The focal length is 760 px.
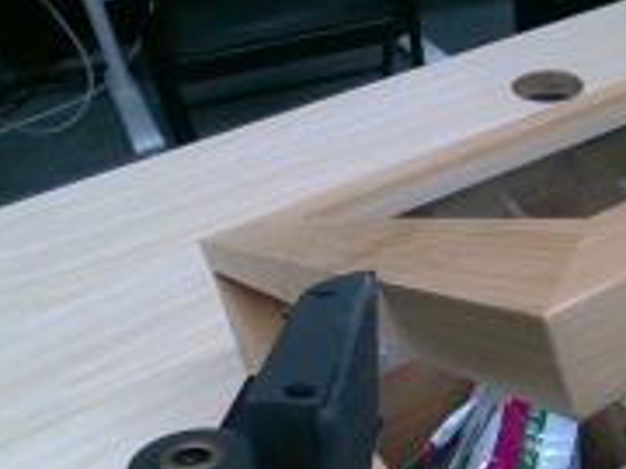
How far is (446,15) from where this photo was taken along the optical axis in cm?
228.1

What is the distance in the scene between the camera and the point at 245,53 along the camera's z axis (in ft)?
4.135

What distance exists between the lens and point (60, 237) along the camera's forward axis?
0.460 metres

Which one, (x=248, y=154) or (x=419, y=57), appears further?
(x=419, y=57)

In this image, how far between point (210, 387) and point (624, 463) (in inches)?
7.92

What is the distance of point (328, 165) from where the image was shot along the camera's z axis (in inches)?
18.76

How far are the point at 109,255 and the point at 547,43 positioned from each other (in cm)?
35.5

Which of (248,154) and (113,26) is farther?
(113,26)

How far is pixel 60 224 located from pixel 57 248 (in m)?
0.024

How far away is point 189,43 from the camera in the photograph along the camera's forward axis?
4.188 feet

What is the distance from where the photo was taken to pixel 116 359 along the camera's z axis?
1.208ft

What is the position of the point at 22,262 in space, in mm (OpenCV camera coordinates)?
(-155, 17, 446)

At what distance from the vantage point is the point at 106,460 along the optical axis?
0.319 metres

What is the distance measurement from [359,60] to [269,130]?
1507 millimetres

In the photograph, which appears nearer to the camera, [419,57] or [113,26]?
[419,57]

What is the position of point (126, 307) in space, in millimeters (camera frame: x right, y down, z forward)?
(-90, 37, 397)

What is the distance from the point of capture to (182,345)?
367 millimetres

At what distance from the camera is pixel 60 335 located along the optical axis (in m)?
0.389

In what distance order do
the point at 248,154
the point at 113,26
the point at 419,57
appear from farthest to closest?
the point at 113,26 > the point at 419,57 > the point at 248,154

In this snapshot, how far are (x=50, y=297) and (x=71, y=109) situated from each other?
180.4 cm

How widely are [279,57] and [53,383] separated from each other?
97.9 centimetres

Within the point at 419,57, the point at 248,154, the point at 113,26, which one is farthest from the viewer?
the point at 113,26

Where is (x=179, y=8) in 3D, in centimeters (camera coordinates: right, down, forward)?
(-21.2, -37.2, 135.1)
